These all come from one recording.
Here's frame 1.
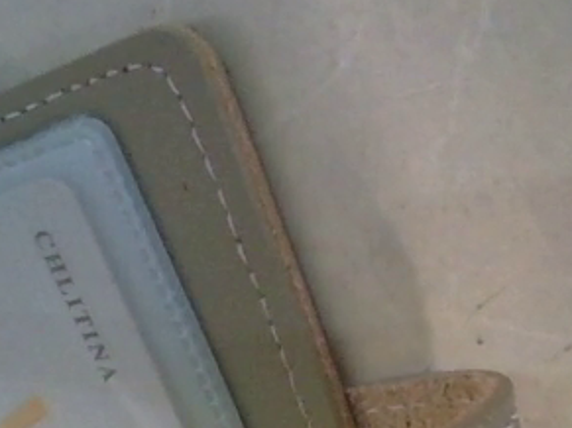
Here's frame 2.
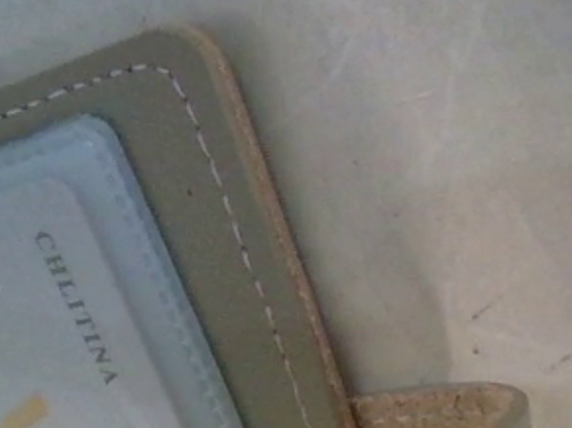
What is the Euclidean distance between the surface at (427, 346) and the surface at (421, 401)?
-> 0.006 m
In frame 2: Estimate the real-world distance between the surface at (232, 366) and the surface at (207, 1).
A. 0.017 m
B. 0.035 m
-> B
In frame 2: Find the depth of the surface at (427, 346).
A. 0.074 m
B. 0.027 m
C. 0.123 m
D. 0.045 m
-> A
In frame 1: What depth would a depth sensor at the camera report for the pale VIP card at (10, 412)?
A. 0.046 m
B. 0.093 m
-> B
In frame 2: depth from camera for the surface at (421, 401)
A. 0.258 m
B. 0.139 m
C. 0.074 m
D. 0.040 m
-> C
